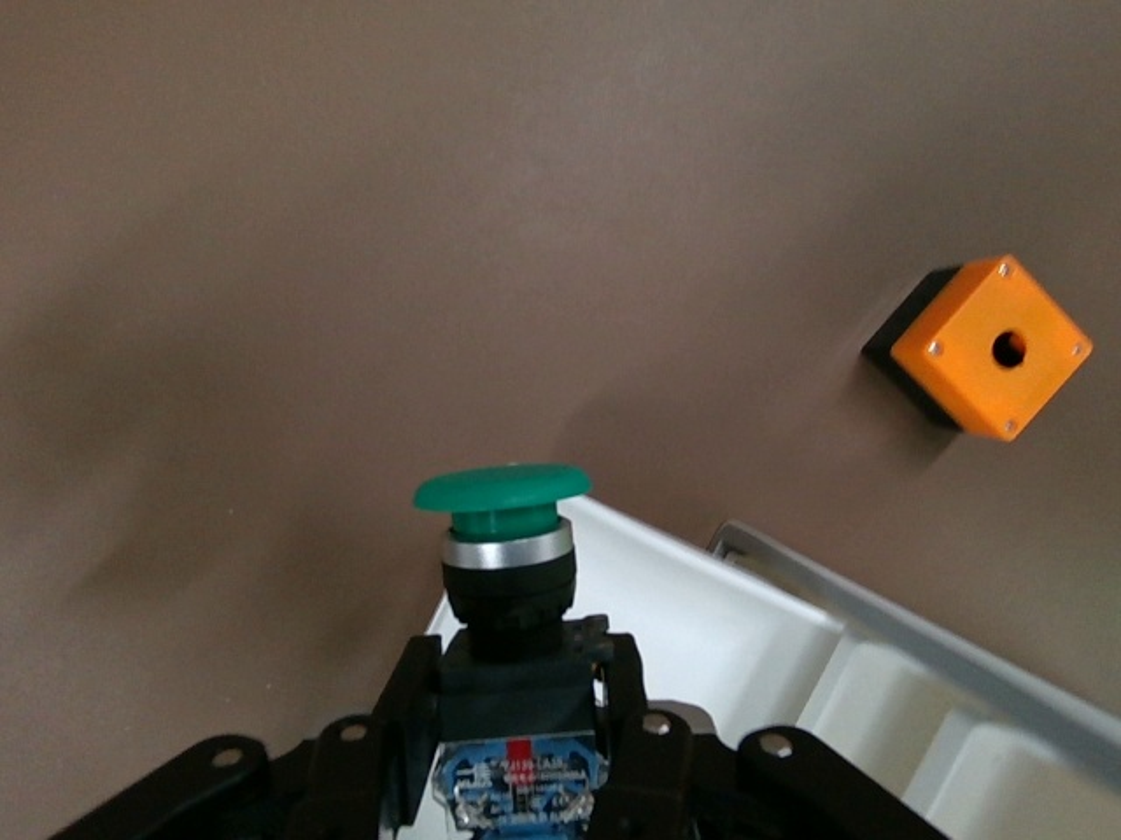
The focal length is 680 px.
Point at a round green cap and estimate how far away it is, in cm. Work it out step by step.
Location: (496, 503)
Opposite edges: (441, 511), (586, 492)
Size in pixels = √((586 − 441)² + (511 − 492)²) = 146 px
Real size ≈ 3.1 cm
Depth = focal length × real size / size in pixels = 680 × 3.1 / 146 = 14.4 cm
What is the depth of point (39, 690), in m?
0.395
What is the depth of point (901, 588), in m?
0.450
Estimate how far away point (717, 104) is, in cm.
40.2
